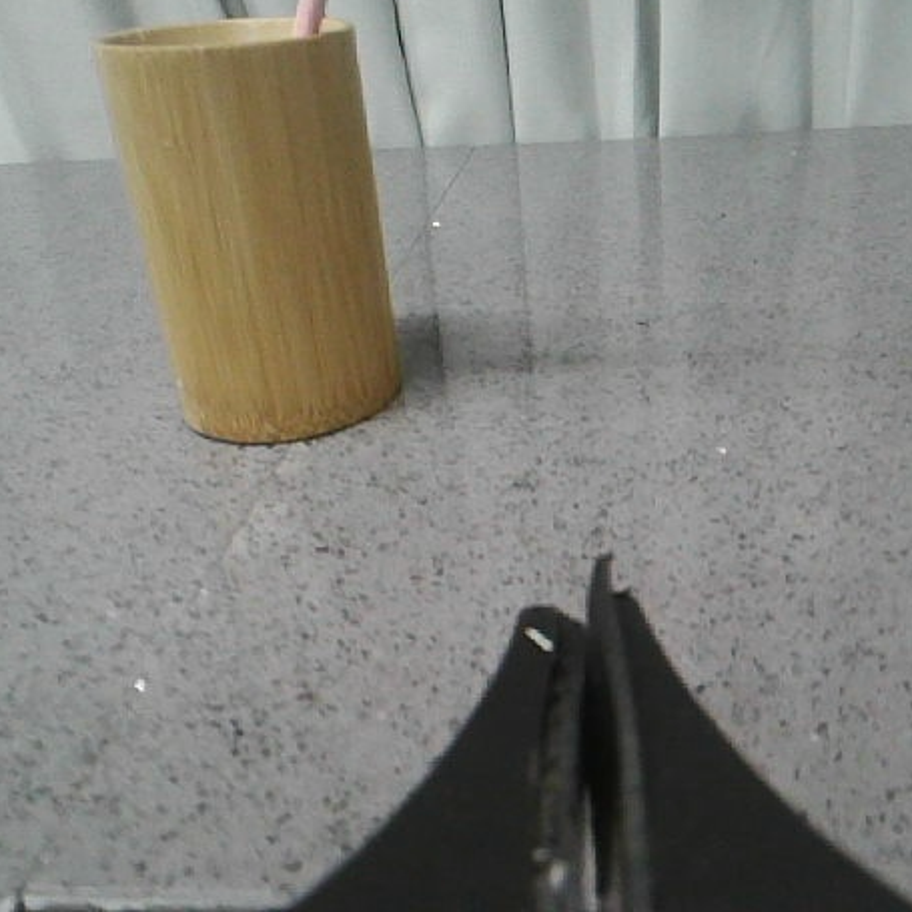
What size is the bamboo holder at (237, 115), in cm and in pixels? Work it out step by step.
Physical size ≈ 15.0 cm
Edges: (222, 22), (281, 439)
Size in pixels = √((281 - 222)² + (439 - 22)²) = 421 px
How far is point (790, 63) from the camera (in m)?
0.724
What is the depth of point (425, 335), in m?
0.427
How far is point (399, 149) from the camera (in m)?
0.762
